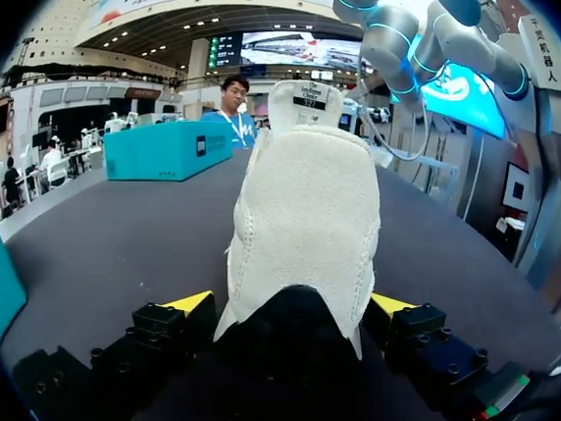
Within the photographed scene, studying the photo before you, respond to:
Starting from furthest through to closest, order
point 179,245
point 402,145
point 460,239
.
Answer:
point 402,145
point 460,239
point 179,245

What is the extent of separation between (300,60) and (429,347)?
679.1 cm

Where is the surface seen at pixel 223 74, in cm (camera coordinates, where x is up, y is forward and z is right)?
(456.1, 567.0, -196.4)

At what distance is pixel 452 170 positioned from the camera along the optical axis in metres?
1.868

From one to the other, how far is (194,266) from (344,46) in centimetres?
693.0

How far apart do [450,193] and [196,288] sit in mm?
2850

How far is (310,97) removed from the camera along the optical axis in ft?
0.590

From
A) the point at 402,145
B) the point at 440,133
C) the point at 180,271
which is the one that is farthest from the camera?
the point at 402,145

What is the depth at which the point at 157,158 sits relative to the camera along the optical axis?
0.423 meters

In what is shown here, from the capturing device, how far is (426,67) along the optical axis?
1.234 feet

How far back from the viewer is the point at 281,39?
4.767 m

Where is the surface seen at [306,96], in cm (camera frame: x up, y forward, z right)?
(11.2, 18.1, 2.4)

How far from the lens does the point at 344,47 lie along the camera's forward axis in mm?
4582

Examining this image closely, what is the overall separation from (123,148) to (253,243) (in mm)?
567

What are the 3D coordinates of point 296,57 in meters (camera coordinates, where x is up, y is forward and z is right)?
(4.632, 5.013, 0.424)

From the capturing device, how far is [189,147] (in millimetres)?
452

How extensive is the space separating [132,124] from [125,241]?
632.3 cm

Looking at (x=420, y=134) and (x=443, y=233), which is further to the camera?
(x=420, y=134)

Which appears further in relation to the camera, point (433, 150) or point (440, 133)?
point (433, 150)

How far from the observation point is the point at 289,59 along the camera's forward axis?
5.079m

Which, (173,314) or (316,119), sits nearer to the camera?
(173,314)

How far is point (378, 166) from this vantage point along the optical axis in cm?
82.9

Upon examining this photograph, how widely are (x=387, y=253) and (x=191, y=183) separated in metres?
0.405
